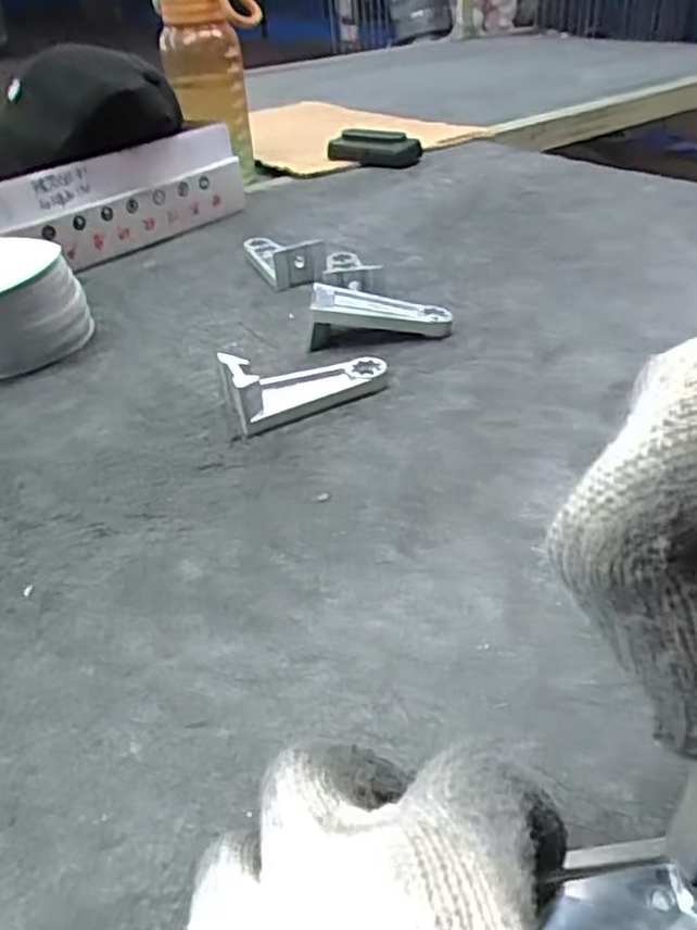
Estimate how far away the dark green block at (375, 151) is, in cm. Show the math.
Edges: (327, 144), (422, 152)
Physical span ≈ 11.1 cm
Apparent span = sqrt((422 - 327)^2 + (152 - 144)^2) = 95 px
Focal length ≈ 740 px
Distance from the camera = focal length * physical span / apparent span = 740 * 11.1 / 95 = 86.5 cm
